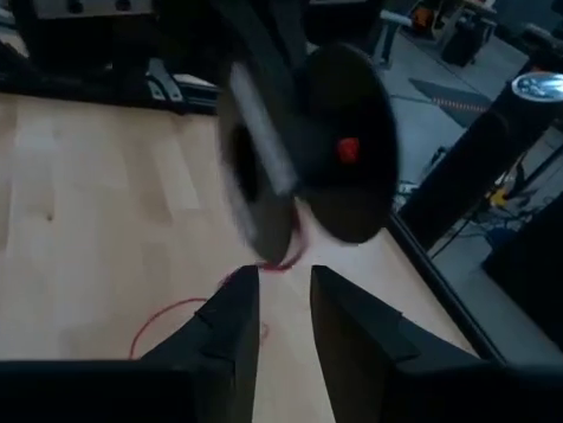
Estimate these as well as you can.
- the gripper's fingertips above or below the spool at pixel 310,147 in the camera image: below
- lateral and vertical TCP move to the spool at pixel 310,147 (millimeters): right 10, then up 31
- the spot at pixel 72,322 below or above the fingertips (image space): below
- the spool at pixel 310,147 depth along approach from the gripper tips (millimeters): 33
